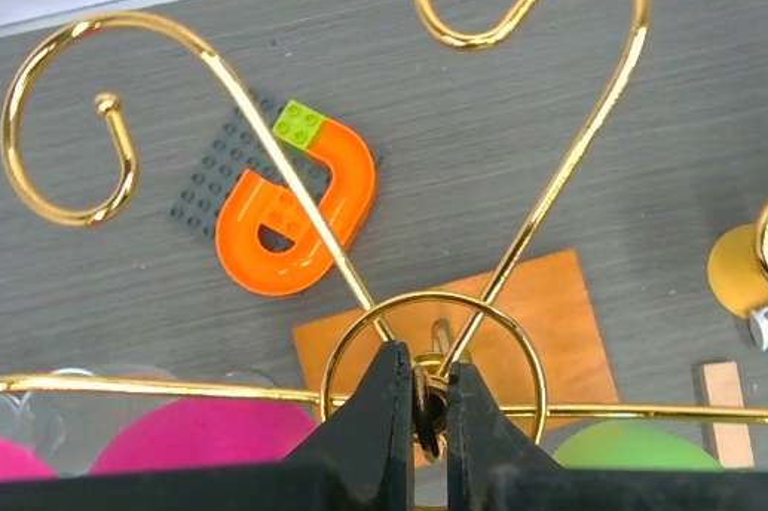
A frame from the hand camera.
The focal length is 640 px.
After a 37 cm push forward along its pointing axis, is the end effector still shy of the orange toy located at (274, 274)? No.
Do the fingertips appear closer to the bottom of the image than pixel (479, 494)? No.
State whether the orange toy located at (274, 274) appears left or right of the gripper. Hmm, left.
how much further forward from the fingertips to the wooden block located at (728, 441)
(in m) Approx. 0.130 m.
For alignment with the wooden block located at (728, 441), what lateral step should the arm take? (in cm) Just about 20.2 cm right.
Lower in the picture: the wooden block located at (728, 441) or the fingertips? The wooden block located at (728, 441) is lower in the picture.
